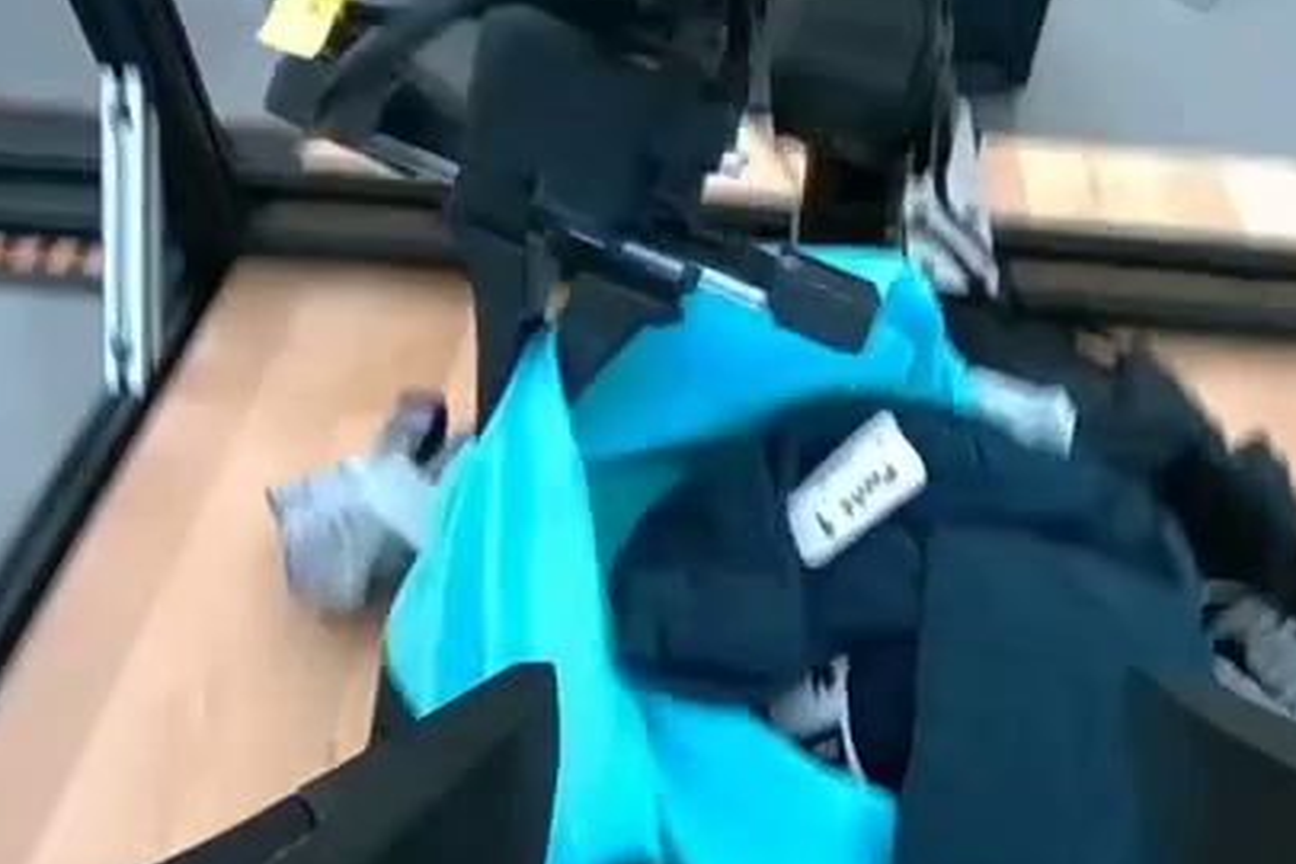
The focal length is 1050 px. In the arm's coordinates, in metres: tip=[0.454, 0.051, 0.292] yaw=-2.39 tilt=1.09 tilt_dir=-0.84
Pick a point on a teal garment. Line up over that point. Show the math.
Teal garment: pixel (497, 584)
Where the gripper would land: below the picture
Error right in the picture ≈ -0.081 m
Error up in the picture ≈ 0.144 m
Picture right, in the arm's axes = (cos(yaw), sin(yaw)) = (cos(-2.39), sin(-2.39)) = (-0.731, -0.683)
Picture up, in the arm's axes = (-sin(yaw), cos(yaw)) = (0.683, -0.731)
Move = error right × picture right + error up × picture up = -0.081 × (-0.731, -0.683) + 0.144 × (0.683, -0.731) = (0.158, -0.050) m
Target = tip + move = (0.454, 0.051) + (0.158, -0.050) = (0.612, 0.001) m
Length of the move = √(0.158² + (-0.050)²) = 0.166 m
Lined up already (within 0.02 m)? 0.166 ≥ 0.02, so no
